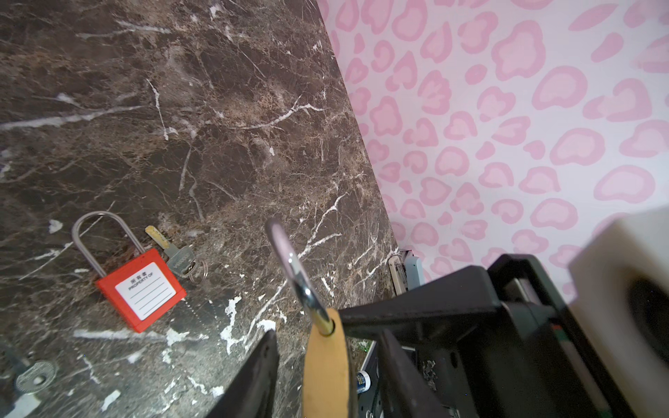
Should someone who says the red padlock seen at 141,289 appears left of the gripper in the wrist camera view be corrected? no
If the silver key seen at 177,253 is the target, is a rightward correction in the camera view the wrong move? yes
Hit the silver key seen at 177,253 from its right side, as seen in the image: would it move toward the picture's middle? no
